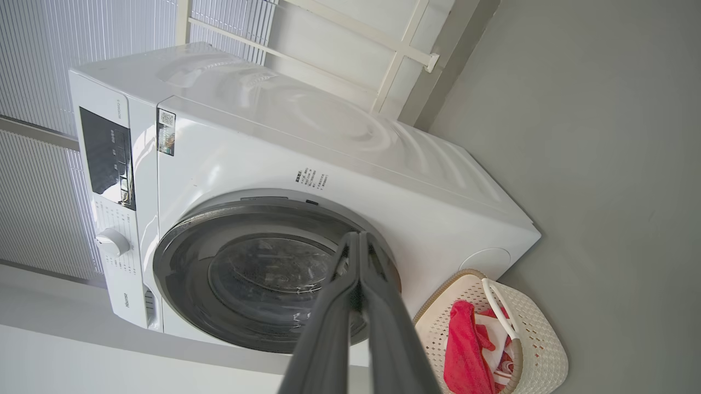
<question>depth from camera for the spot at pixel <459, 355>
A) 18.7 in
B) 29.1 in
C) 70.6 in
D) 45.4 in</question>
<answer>A</answer>
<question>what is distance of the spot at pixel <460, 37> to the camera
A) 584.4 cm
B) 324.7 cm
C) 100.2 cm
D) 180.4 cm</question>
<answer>C</answer>
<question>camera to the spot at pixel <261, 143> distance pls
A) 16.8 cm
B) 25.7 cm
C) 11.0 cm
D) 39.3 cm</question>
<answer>D</answer>
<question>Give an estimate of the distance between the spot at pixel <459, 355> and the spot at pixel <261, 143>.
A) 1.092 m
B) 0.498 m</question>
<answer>B</answer>
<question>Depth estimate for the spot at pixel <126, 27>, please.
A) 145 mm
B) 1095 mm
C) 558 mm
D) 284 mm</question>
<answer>B</answer>
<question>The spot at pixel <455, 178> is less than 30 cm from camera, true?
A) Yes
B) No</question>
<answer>B</answer>
